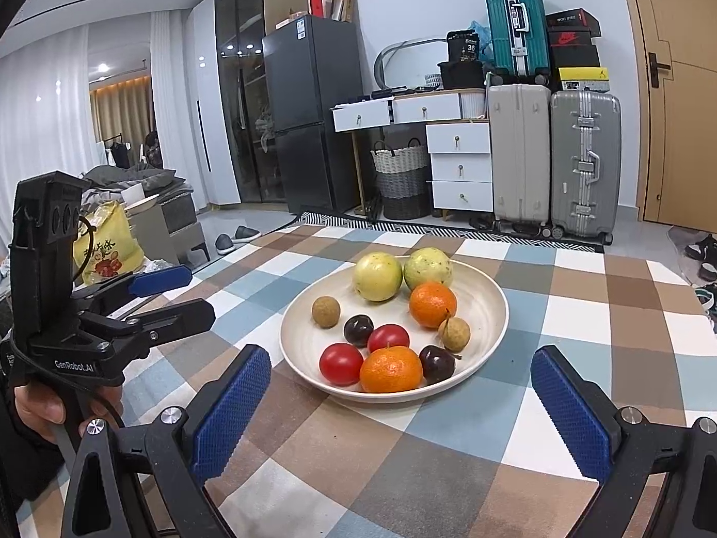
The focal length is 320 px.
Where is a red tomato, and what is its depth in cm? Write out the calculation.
Pixel: (387, 335)
Endpoints: (368, 339), (408, 333)
Span in the image = sqrt((408 - 368)**2 + (339 - 333)**2) = 40 px
Physical span ~ 3.2 cm
Distance from the camera = focal length * physical span / span in the image = 320 * 3.2 / 40 = 25.6 cm
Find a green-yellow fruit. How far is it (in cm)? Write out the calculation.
Pixel: (427, 265)
Endpoints: (403, 270), (451, 265)
Span in the image = sqrt((451 - 403)**2 + (270 - 265)**2) = 48 px
Physical span ~ 4.8 cm
Distance from the camera = focal length * physical span / span in the image = 320 * 4.8 / 48 = 32.0 cm
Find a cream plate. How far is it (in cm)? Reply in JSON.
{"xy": [482, 303], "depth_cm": 30.6}
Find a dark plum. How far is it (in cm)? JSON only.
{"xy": [359, 326], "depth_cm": 26.6}
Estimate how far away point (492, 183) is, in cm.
165.2
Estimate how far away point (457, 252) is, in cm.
43.9
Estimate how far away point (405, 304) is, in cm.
33.2
